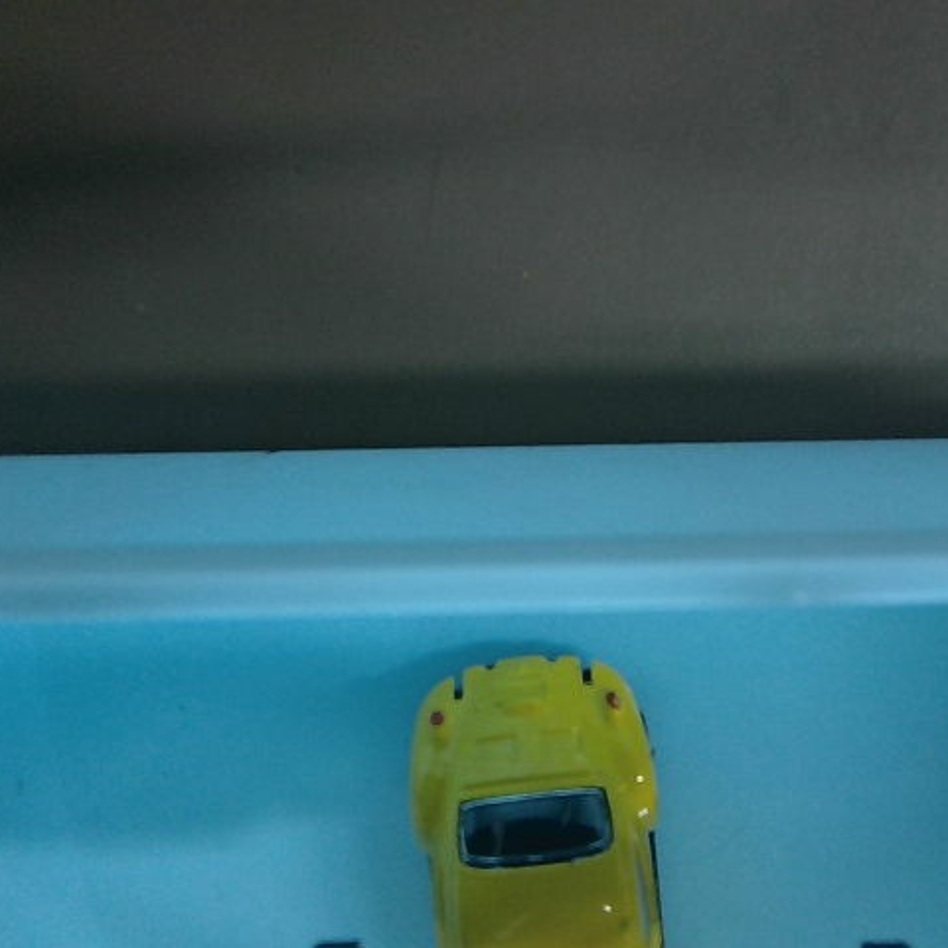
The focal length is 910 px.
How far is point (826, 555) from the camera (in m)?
0.10
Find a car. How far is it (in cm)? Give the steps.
Position in the image: (534, 790)
Endpoints: (414, 809), (656, 798)
Size in pixels = √((656 − 414)² + (809 − 798)²) = 242 px
Actual size ≈ 4.3 cm
Depth = focal length × actual size ÷ size in pixels = 910 × 4.3 ÷ 242 = 16.2 cm
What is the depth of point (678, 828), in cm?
19.6
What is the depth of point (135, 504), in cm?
13.1
